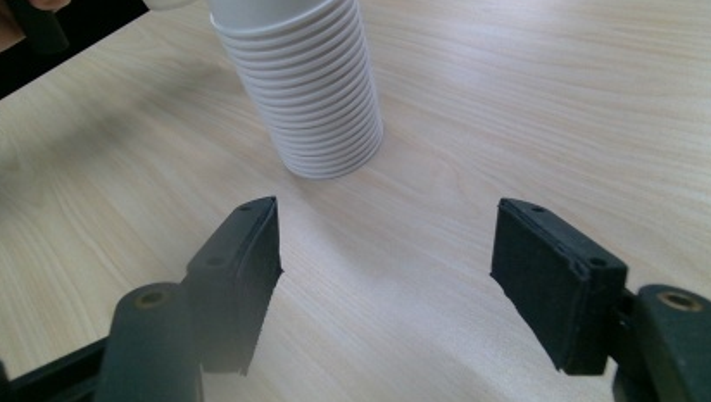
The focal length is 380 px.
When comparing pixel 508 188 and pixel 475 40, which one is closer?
pixel 508 188

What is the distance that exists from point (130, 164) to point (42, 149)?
0.118 meters

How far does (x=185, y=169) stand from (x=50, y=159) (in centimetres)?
15.1

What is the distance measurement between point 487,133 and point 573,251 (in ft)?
0.556

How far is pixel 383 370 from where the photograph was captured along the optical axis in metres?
0.162

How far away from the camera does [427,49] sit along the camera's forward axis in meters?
0.297

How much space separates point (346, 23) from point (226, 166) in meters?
0.139

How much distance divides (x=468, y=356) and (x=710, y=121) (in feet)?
0.603

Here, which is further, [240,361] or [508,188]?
[508,188]

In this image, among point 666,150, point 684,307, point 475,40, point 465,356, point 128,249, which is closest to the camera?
point 684,307

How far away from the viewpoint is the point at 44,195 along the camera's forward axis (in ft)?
0.961

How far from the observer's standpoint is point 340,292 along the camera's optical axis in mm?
188

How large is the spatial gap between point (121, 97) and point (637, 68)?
427mm

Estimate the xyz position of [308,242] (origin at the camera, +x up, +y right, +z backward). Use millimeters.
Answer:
(-23, -27, -211)

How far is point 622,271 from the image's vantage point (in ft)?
0.222

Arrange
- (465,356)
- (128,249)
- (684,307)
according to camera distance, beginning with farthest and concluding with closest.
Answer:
(128,249)
(465,356)
(684,307)

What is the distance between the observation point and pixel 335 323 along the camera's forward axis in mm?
179

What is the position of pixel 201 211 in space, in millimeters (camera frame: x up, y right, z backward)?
(-7, -101, -245)

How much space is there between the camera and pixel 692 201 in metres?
0.177

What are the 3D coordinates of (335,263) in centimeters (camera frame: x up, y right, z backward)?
(-3.3, -1.0, -19.9)

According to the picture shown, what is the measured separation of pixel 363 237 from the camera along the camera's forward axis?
20.5 centimetres

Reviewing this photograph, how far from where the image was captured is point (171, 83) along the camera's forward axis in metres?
0.356

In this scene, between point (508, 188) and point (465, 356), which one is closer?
point (465, 356)
